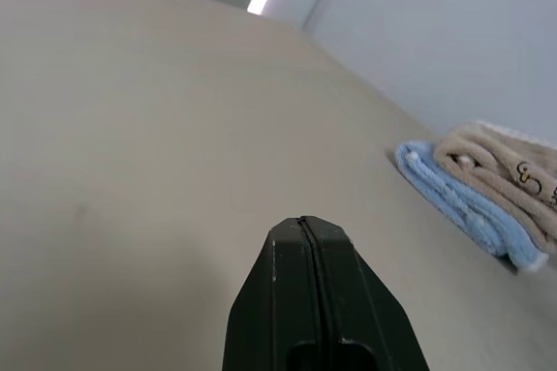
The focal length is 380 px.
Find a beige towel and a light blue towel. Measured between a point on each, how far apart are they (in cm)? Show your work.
Beige towel: pixel (521, 171), depth ≈ 32.6 cm
Light blue towel: pixel (495, 230), depth ≈ 33.5 cm
Difference across the image ≈ 5.4 cm
Depth difference = 33.5 − 32.6 = 0.9 cm
Distance = √(difference across the image² + depth difference²) = √(5.4² + 0.9²) = 5.5 cm
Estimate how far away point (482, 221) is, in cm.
33.9
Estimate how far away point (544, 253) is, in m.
0.32
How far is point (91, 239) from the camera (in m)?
0.15
